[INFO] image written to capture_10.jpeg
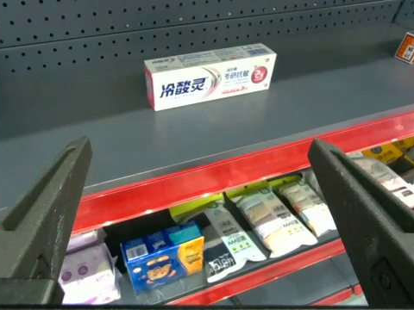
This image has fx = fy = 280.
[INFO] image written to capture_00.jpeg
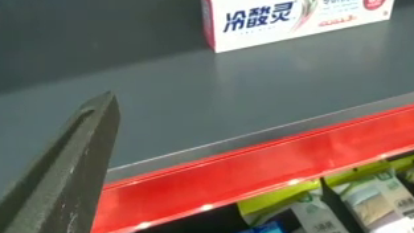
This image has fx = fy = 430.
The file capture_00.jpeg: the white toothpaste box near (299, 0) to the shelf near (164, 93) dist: 153 millimeters
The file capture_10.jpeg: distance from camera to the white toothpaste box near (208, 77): 409 millimeters
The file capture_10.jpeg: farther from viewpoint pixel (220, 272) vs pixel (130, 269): Pixel (220, 272)
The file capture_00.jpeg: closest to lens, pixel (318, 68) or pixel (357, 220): Pixel (318, 68)
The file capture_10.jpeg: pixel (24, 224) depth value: 73 millimeters
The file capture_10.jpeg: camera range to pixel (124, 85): 465 millimeters
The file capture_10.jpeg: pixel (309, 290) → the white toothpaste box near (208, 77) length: 947 millimeters
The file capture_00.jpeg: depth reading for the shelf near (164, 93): 380 millimeters
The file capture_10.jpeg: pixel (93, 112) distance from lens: 407 millimeters
